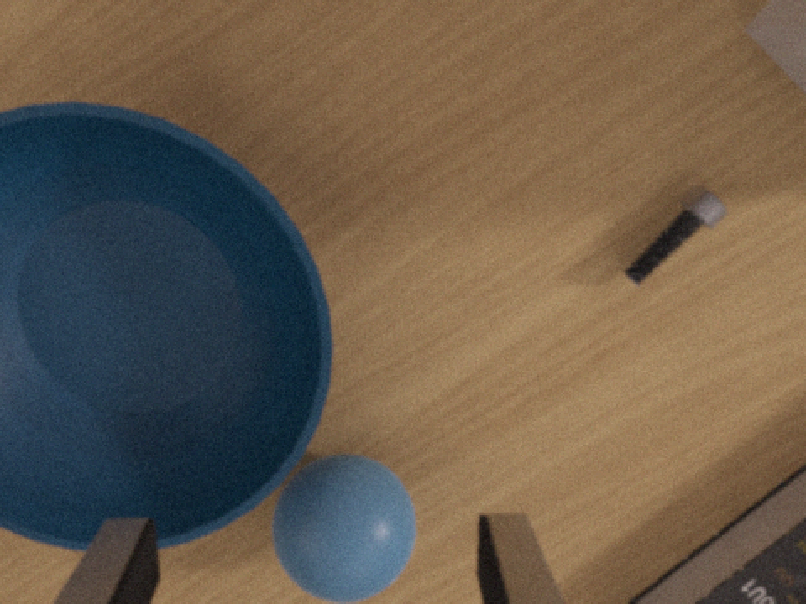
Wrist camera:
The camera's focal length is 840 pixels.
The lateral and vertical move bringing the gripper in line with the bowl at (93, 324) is 7.2 cm to the left and 1.5 cm up.
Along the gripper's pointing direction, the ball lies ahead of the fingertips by 5.8 cm.
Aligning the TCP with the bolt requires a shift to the right.
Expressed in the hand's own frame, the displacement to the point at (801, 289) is 14.1 cm to the right, 2.4 cm up and 9.6 cm forward.
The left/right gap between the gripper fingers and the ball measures 0.3 cm to the right.
